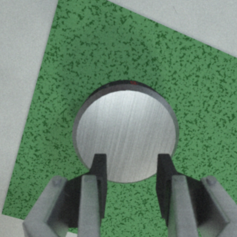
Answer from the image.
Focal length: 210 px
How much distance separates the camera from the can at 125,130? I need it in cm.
16.0 cm.
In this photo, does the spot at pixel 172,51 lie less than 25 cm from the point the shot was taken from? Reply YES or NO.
YES.
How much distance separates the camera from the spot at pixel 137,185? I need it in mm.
215 mm.
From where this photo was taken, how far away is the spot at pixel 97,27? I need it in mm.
170 mm.
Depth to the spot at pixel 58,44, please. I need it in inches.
6.8 in.
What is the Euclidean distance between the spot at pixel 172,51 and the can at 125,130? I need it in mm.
79 mm.
